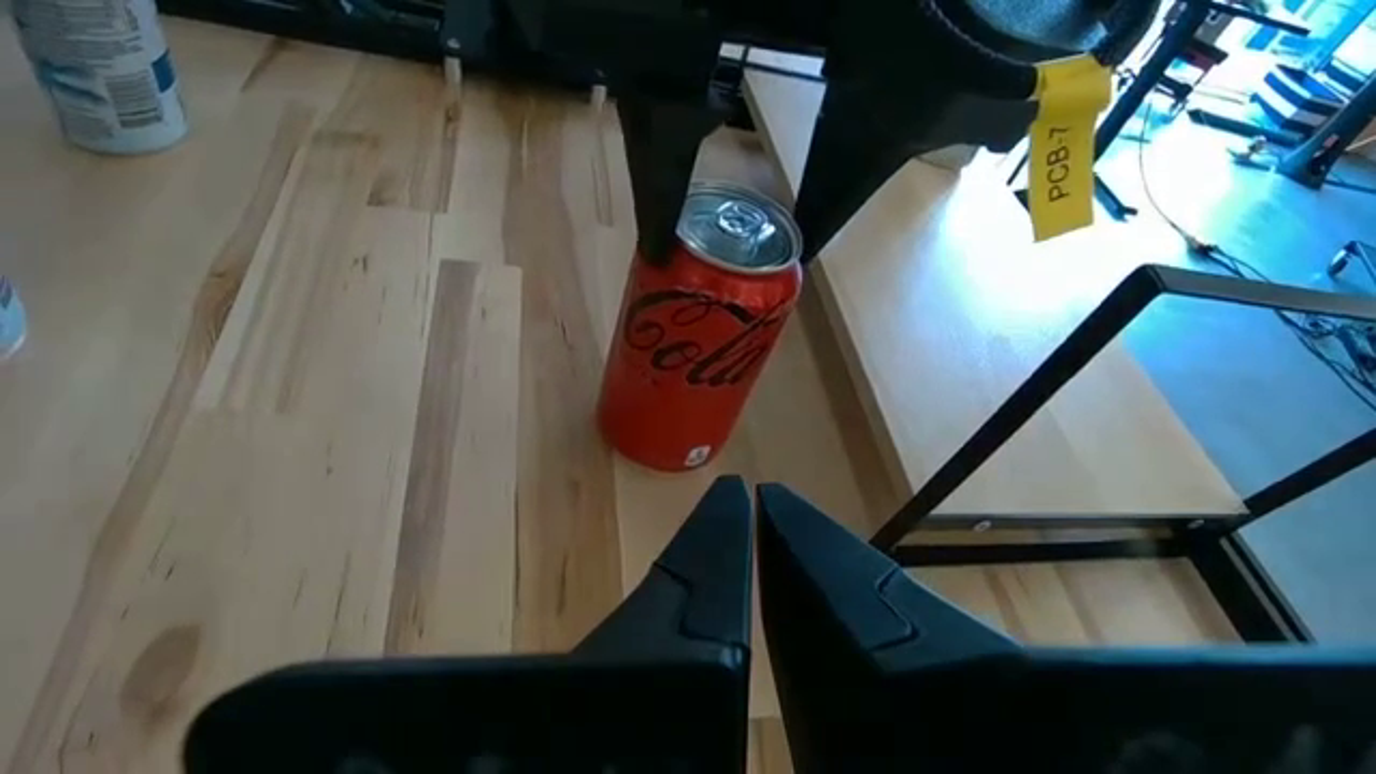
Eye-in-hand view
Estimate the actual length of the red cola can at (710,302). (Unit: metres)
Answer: 0.129
